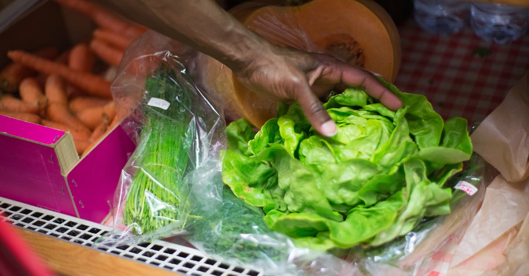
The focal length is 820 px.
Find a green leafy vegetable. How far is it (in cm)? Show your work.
Location: (348, 170)
Endpoints: (224, 181), (469, 157)
Span in the image = sqrt((469 - 224)**2 + (181 - 157)**2) = 246 px
Actual span ~ 24.0 cm
Distance from the camera = focal length * actual span / span in the image = 820 * 24.0 / 246 = 80.0 cm
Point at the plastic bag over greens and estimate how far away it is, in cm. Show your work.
Location: (159, 139)
Endpoints: (150, 239), (167, 39)
Span in the image = sqrt((167 - 150)**2 + (239 - 39)**2) = 201 px
Actual span ~ 22.4 cm
Distance from the camera = focal length * actual span / span in the image = 820 * 22.4 / 201 = 91.4 cm
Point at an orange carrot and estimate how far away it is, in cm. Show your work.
Location: (64, 72)
Endpoints: (7, 52), (111, 93)
Span in the image = sqrt((111 - 7)**2 + (93 - 52)**2) = 112 px
Actual span ~ 14.8 cm
Distance from the camera = focal length * actual span / span in the image = 820 * 14.8 / 112 = 108.4 cm
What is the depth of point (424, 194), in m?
0.76
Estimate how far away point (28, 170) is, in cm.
88.4
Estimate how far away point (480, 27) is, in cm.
116.8
